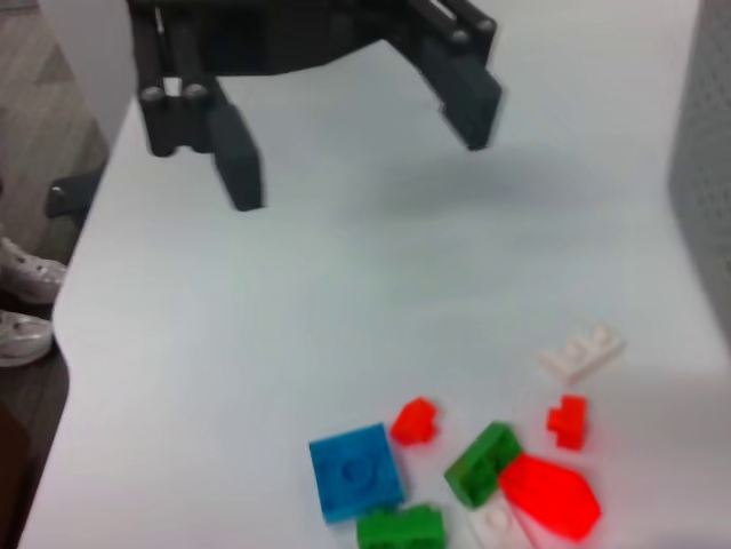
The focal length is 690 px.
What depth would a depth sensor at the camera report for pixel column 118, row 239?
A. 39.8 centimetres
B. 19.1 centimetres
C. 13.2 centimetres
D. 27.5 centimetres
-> A.
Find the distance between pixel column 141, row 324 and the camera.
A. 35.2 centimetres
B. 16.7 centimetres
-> A.
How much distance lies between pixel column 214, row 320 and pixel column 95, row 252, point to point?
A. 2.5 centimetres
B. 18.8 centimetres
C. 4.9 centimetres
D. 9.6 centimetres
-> D.
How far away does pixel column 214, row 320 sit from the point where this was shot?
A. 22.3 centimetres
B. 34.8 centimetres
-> B.
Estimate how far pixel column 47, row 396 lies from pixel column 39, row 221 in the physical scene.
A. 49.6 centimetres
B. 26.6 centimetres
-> A.
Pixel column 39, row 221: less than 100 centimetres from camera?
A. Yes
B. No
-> B.
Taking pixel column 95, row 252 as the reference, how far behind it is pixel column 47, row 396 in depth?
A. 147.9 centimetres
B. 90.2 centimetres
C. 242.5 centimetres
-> B.
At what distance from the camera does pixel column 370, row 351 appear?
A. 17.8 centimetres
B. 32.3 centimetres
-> B.
